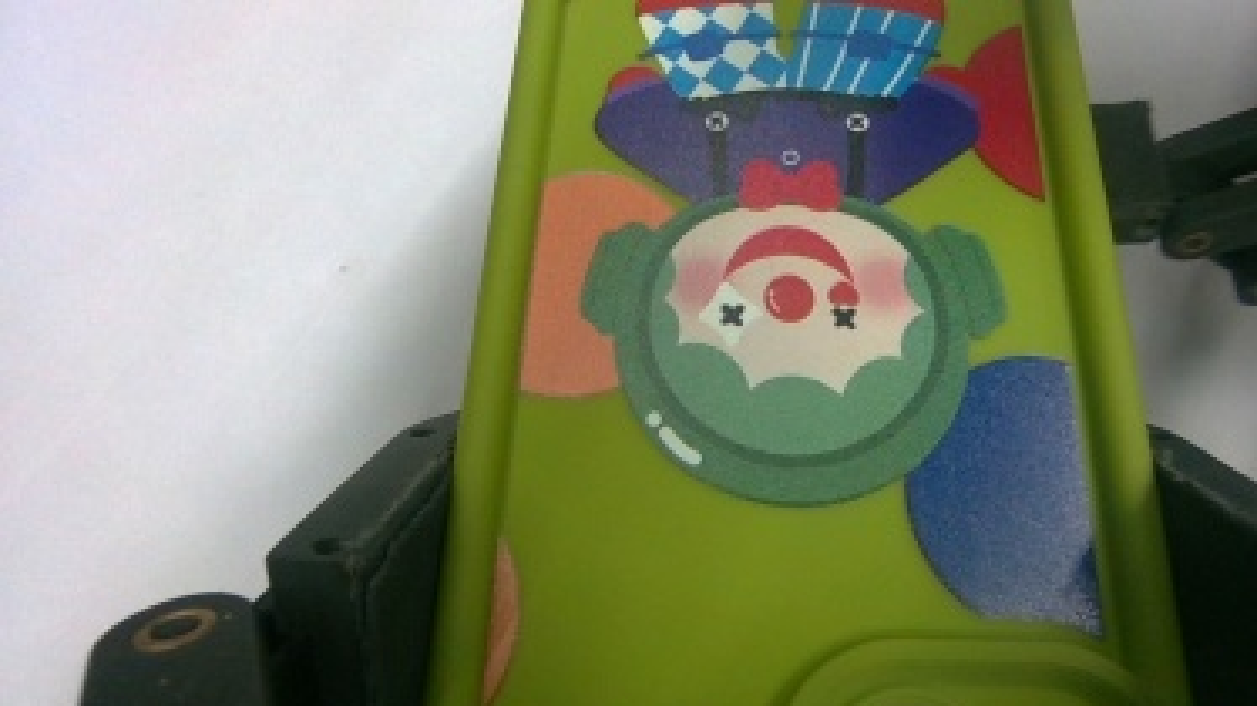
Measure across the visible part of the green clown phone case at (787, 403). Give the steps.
True size ≈ 6.9 cm
Edges: (468, 403), (1137, 403)
Size in the image = 1137 - 468 = 669 px
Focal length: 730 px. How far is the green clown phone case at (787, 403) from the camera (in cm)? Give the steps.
Distance = focal length × true size / size in the image = 730 × 6.9 / 669 = 7.5 cm
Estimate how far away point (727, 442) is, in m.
0.074
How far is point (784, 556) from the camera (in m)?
0.072
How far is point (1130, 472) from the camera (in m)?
0.073
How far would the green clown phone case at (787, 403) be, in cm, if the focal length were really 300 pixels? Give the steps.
Distance = focal length × true size / size in the image = 300 × 6.9 / 669 = 3.1 cm
